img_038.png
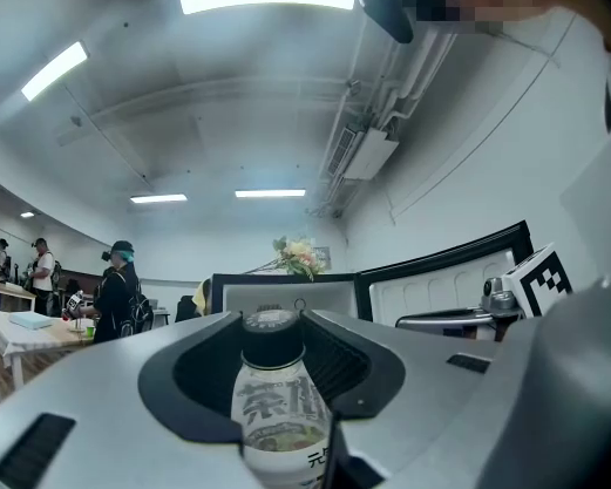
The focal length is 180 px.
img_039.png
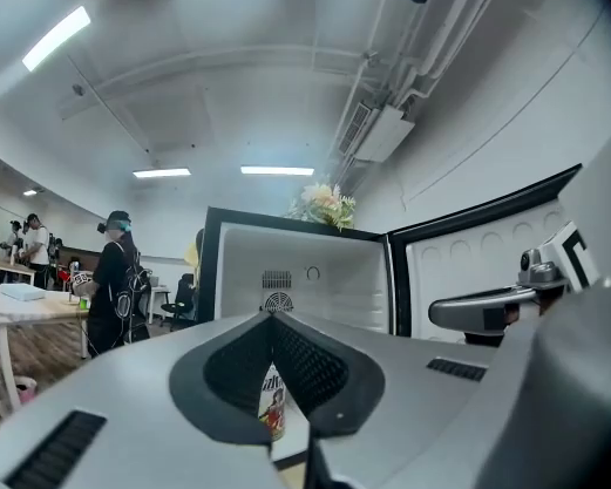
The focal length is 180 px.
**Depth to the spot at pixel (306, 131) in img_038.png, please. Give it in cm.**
about 246 cm

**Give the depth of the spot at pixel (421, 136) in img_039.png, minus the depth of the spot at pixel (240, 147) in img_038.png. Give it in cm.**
-48 cm

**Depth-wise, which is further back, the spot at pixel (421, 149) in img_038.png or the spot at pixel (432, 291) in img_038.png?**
the spot at pixel (421, 149) in img_038.png

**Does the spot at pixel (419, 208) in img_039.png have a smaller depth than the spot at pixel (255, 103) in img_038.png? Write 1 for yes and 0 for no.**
0

